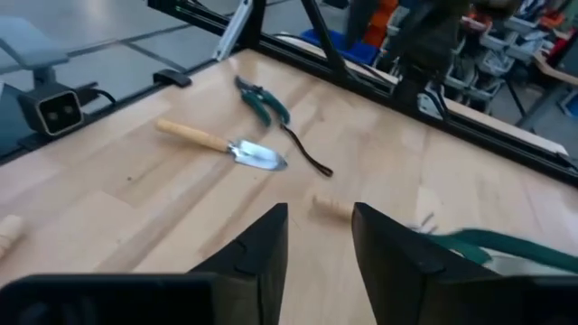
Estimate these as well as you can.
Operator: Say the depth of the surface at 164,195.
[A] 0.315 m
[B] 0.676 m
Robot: A
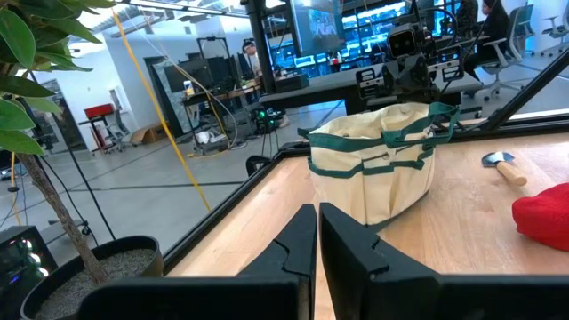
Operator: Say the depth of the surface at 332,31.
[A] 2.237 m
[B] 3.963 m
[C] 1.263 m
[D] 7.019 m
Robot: C
